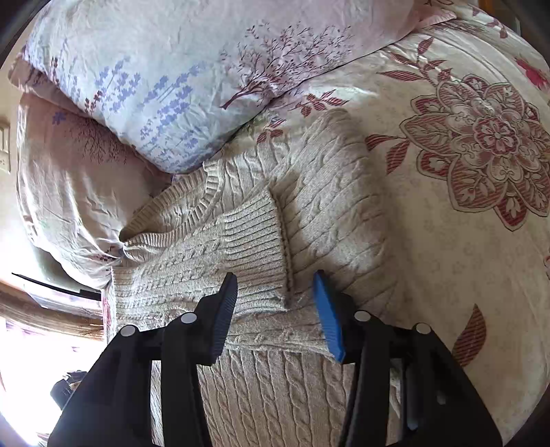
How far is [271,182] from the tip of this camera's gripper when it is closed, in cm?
7.2

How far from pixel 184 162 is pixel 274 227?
16.4 cm

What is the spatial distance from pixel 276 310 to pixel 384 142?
13.0 cm

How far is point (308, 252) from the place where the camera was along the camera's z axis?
11.7 centimetres

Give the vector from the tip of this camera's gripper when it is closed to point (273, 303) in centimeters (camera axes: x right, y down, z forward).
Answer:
(-0.2, 1.2, -0.7)

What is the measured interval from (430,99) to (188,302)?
266 mm

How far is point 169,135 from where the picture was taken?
193mm

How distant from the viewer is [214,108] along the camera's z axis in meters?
0.17

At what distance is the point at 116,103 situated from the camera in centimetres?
14.1

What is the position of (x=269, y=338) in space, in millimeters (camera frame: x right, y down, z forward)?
(-3, 73, 119)

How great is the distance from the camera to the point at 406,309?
8.9 centimetres

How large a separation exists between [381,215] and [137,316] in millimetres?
316

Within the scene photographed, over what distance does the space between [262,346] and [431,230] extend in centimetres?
12.6

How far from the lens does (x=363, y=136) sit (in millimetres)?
132

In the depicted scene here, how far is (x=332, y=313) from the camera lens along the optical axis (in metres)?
0.08

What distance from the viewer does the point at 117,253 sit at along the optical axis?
333mm

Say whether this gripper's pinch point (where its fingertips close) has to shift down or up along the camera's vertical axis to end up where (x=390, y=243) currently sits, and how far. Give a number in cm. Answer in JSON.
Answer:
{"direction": "up", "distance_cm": 2.6}

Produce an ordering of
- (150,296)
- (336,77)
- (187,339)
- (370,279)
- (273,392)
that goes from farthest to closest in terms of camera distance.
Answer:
1. (150,296)
2. (336,77)
3. (273,392)
4. (370,279)
5. (187,339)

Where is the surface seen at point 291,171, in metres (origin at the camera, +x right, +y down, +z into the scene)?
(0.012, -0.036, 0.144)

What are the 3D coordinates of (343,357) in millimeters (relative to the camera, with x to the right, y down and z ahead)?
(25, 48, 62)

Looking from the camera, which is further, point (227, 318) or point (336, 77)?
point (336, 77)

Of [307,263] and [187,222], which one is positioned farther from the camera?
[187,222]

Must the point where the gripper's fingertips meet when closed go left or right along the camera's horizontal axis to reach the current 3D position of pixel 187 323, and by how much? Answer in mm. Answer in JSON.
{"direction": "left", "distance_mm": 35}

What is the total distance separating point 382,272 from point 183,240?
0.18m

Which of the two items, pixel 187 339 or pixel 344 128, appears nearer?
pixel 187 339

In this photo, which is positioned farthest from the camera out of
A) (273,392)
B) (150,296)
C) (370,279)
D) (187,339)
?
(150,296)

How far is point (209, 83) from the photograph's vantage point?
0.475 feet
